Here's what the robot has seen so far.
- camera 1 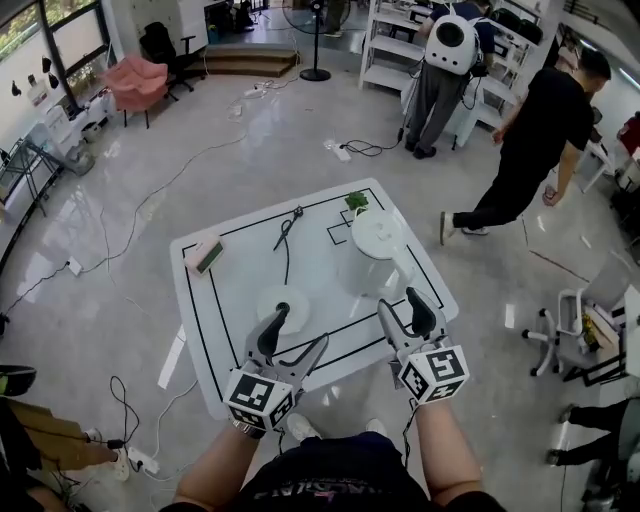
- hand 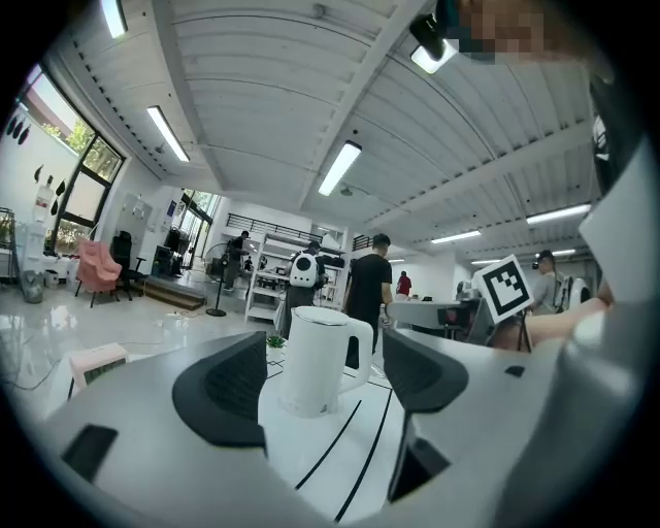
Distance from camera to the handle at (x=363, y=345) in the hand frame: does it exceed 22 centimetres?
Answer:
Yep.
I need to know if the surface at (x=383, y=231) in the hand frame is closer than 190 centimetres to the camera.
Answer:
Nope.
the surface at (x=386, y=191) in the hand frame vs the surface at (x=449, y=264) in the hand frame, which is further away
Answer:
surface at (x=449, y=264) in the hand frame
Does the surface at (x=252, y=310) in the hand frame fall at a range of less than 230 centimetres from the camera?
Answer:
Nope.
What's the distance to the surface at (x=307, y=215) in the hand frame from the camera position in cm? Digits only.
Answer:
380
